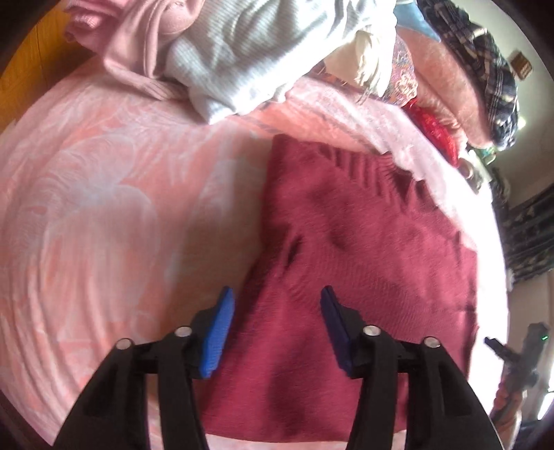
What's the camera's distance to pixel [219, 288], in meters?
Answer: It's roughly 0.180 meters from the lens.
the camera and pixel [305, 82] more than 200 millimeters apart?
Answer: yes
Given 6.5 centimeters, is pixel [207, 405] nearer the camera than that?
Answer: no
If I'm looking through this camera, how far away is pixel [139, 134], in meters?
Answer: Its depth is about 0.208 meters.
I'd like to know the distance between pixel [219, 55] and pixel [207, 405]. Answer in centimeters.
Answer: approx 38.1 centimeters
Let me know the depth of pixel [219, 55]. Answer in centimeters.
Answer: It's 19.8 centimeters away.
